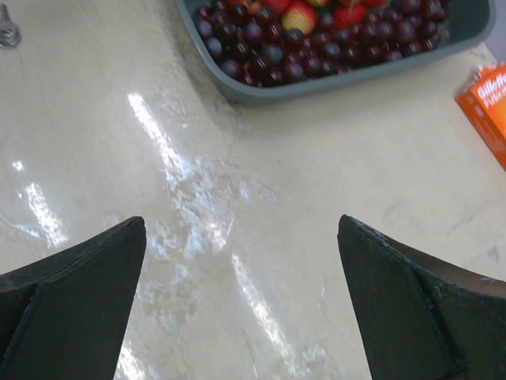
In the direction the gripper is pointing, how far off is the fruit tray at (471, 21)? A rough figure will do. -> 31 centimeters
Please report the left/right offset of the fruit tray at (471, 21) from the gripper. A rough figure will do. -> right 27 centimeters
